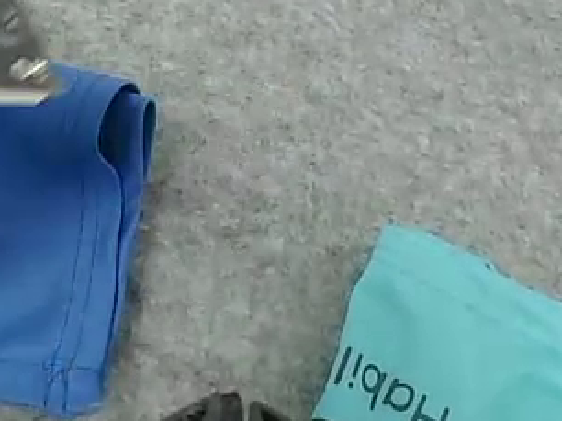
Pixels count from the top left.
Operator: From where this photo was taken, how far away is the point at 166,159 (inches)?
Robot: 15 inches
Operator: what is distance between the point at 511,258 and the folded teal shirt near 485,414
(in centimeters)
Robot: 10 centimeters
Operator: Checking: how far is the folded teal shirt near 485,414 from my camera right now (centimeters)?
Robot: 37 centimeters
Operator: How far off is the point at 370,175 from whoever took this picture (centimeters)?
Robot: 43 centimeters
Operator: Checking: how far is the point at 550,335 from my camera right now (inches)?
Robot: 15 inches
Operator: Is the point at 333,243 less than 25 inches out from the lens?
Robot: Yes
